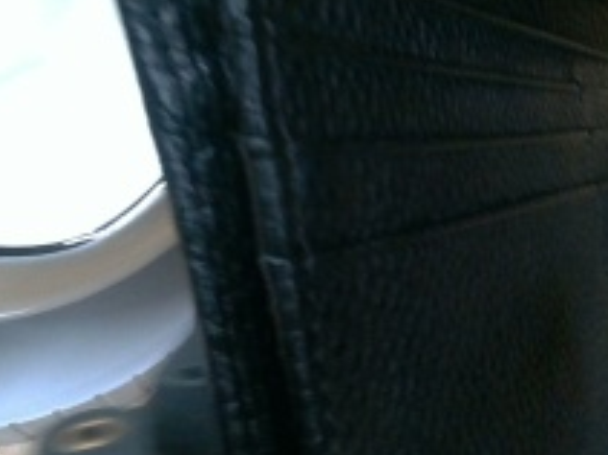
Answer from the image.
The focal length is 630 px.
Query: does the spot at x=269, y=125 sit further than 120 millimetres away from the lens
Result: no
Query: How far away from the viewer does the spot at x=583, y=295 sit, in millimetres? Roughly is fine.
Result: Close to 111 millimetres.
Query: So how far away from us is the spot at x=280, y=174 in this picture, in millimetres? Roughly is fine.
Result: 58 millimetres, roughly.
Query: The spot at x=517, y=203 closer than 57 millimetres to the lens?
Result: no
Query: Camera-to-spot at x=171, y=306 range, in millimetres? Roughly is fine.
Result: 180 millimetres or so.
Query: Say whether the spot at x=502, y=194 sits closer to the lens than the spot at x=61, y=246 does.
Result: yes
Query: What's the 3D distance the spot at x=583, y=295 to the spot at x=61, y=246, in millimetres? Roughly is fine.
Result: It's about 98 millimetres.
